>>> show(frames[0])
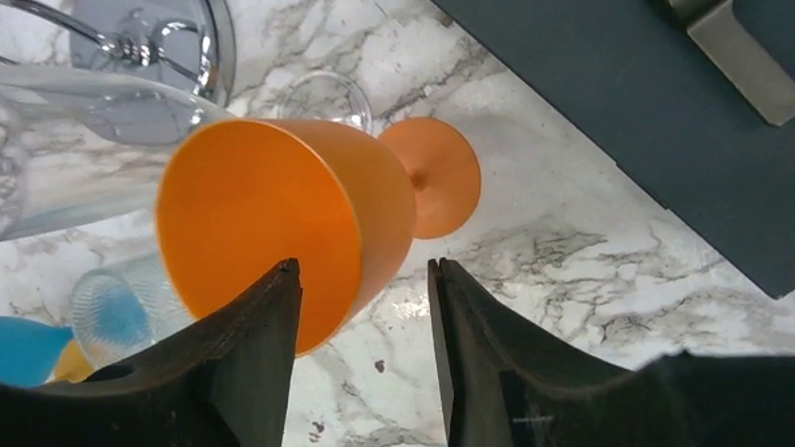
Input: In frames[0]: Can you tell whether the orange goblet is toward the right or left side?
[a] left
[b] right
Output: a
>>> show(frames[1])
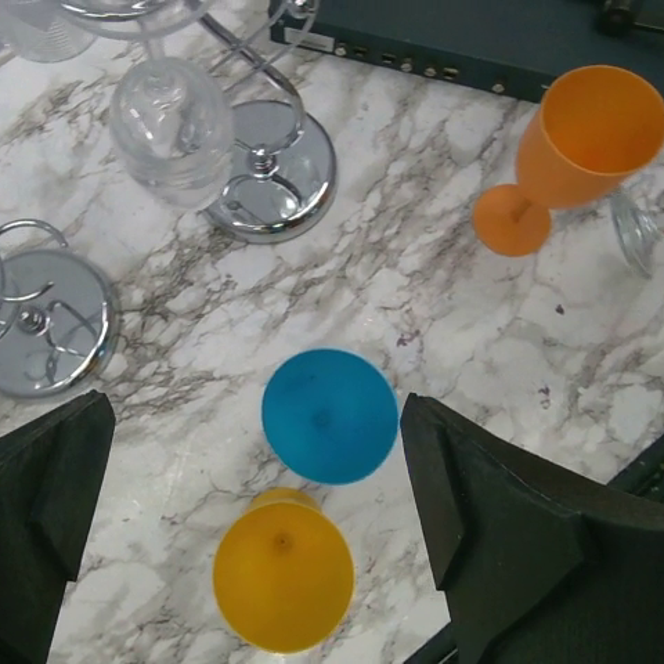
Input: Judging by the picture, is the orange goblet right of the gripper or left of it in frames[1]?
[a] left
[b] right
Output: b
